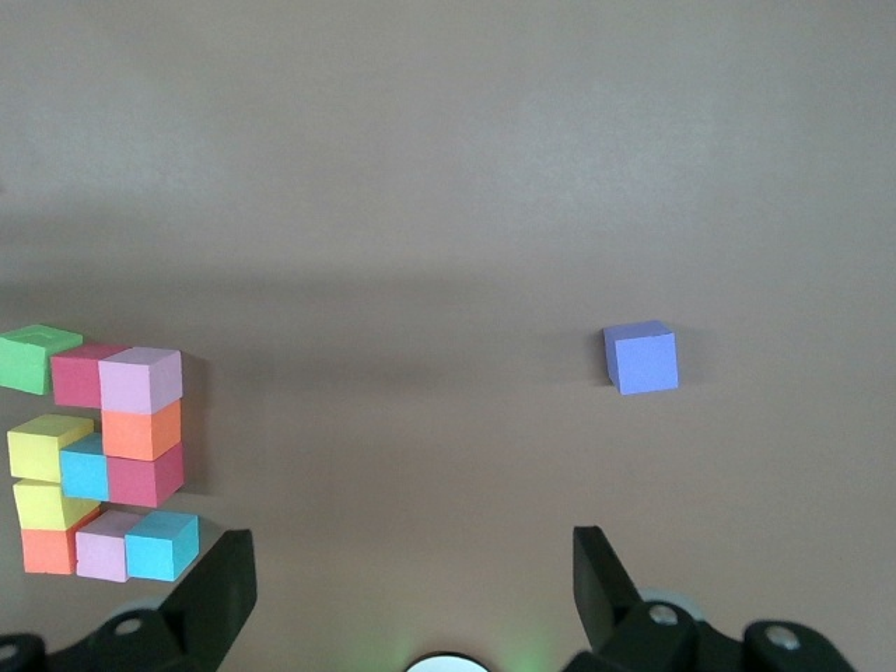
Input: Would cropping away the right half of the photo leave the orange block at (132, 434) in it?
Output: yes
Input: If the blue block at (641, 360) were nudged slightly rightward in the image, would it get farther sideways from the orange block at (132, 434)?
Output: yes
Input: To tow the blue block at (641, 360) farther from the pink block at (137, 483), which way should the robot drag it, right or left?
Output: right
